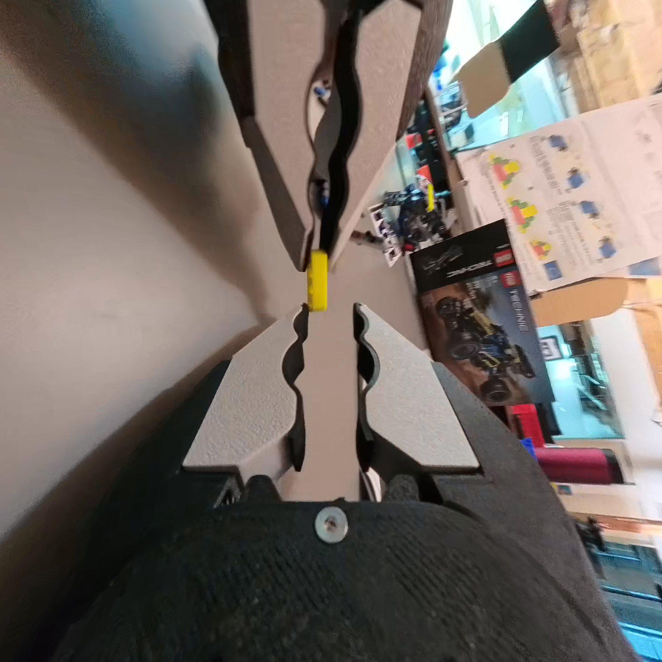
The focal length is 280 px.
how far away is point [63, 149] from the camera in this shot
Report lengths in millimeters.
90
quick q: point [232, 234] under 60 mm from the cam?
nope
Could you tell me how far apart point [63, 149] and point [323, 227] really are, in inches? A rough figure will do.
4
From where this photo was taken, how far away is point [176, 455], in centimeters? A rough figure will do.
6
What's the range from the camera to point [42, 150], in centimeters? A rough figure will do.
9
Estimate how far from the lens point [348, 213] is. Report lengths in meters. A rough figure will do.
0.13
